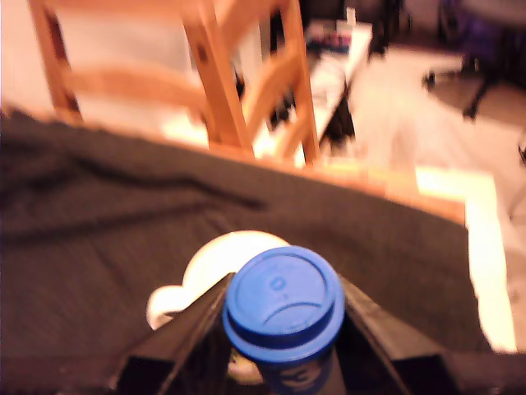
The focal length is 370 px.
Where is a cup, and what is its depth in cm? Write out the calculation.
Location: (283, 310)
Opposite edges: (223, 321), (342, 320)
Apparent size = √((342 - 223)² + (321 - 320)²) = 119 px
Actual size ≈ 2.9 cm
Depth = focal length × actual size / apparent size = 370 × 2.9 / 119 = 9.0 cm
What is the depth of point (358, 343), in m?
0.09
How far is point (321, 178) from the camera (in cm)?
41.7
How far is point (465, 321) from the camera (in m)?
0.29
